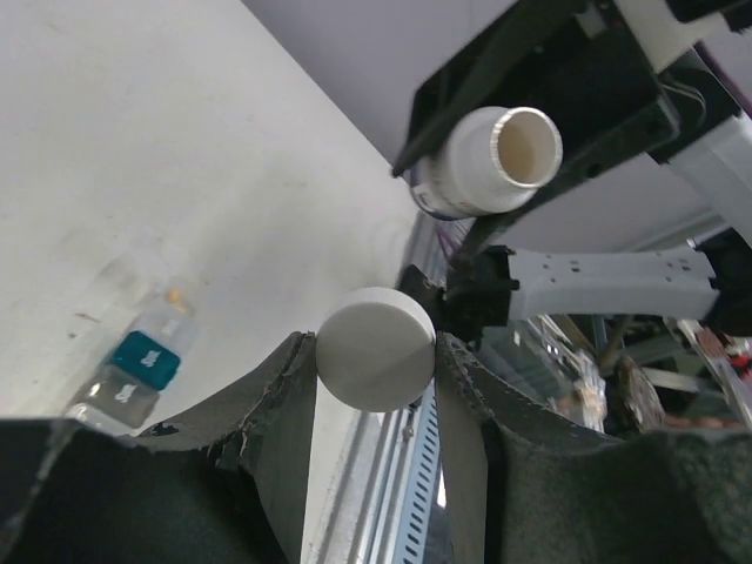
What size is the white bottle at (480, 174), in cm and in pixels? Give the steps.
Physical size ≈ 6.8 cm
Edges: (438, 217), (543, 113)
Apparent size = √((543 - 438)² + (217 - 113)²) = 148 px
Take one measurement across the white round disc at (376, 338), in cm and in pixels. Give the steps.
Physical size ≈ 4.0 cm
Edges: (376, 288), (376, 411)
Apparent size = 411 - 288 = 123 px
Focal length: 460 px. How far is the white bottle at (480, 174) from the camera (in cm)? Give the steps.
Distance from the camera = focal length · physical size / apparent size = 460 · 6.8 / 148 = 21.1 cm
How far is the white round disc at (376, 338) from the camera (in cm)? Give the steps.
Distance from the camera = focal length · physical size / apparent size = 460 · 4.0 / 123 = 15.0 cm
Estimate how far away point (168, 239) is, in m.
0.381
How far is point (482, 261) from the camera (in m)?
0.481
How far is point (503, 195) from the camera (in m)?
0.205
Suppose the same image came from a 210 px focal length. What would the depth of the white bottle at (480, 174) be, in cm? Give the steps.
Distance from the camera = focal length · physical size / apparent size = 210 · 6.8 / 148 = 9.6 cm
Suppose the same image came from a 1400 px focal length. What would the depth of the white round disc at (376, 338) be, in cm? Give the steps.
Distance from the camera = focal length · physical size / apparent size = 1400 · 4.0 / 123 = 45.5 cm
